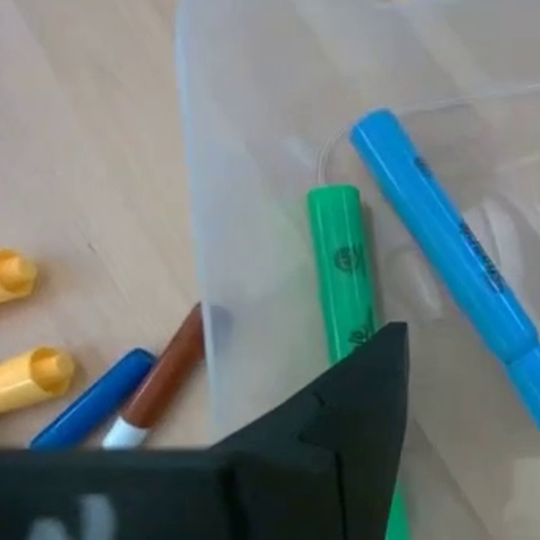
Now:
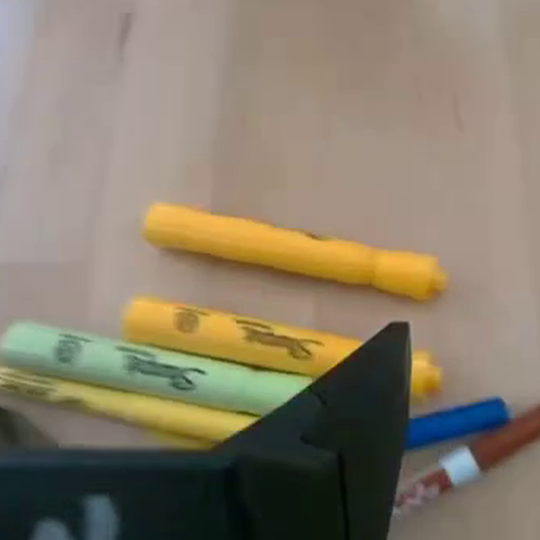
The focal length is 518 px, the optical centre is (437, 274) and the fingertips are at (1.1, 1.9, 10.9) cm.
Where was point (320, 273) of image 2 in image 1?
out of view
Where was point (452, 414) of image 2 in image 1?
[96, 386]
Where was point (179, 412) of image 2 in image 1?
out of view
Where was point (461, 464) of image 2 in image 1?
[117, 435]
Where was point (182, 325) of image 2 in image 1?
out of view
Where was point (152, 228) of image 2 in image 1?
out of view
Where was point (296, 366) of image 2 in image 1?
out of view
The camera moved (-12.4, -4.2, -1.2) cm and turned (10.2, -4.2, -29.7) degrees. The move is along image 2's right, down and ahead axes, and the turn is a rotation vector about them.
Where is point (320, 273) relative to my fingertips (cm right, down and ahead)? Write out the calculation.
Match in image 1: out of view, so can't triangulate
Depth ≈ 20.6 cm
Right of the camera = (x - centre x) × depth / focal length = (320 - 437) × 20.6 / 518 = -4.7 cm
Down from the camera = (y - centre y) × depth / focal length = (273 - 274) × 20.6 / 518 = 0.0 cm
Offset = (right, down, depth) - fingertips = (-4.7, 0.0, 20.6) - (1.1, 1.9, 10.9) = (-5.8, -1.9, 9.7) cm
Between the fingers? no
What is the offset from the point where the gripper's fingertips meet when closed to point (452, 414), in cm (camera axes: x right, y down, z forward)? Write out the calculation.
Match in image 1: (96, 386)
Lens distortion: small
Without the rotation = (96, 386) rotated by (-10.2, 4.2, 29.7) degrees = (107, 300)
Disparity in x = 107 - 452 = -345 px
Pixels from centre = 107 - 437 = -330 px
Depth = (focal length × move right - pixels from centre × move ahead) / disparity = (518 × (-12.4) - (-330) × (-1.2)) / (-345) = (-6423.2 - 396) / (-345) = -6819.2 / (-345) = 19.8 cm
Right of the camera = (x - centre x) × depth / focal length = (452 - 437) × 19.8 / 518 = 0.6 cm
Down from the camera = (y - centre y) × depth / focal length = (414 - 274) × 19.8 / 518 = 5.4 cm
Offset = (right, down, depth) - fingertips = (0.6, 5.4, 19.8) - (1.1, 1.9, 10.9) = (-0.5, 3.5, 8.9) cm
Between the fingers? no
